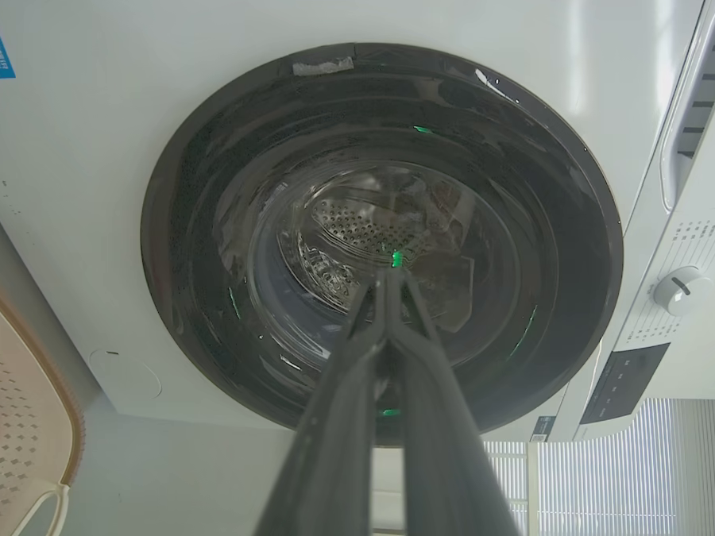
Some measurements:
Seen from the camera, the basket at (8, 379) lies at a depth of 0.42 metres.
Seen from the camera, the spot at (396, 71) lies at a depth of 0.30 metres.
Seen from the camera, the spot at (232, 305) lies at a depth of 0.47 metres.
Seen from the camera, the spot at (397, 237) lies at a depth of 0.47 metres.
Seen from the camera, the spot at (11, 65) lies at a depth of 0.39 metres.
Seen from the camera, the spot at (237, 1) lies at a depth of 0.32 metres.
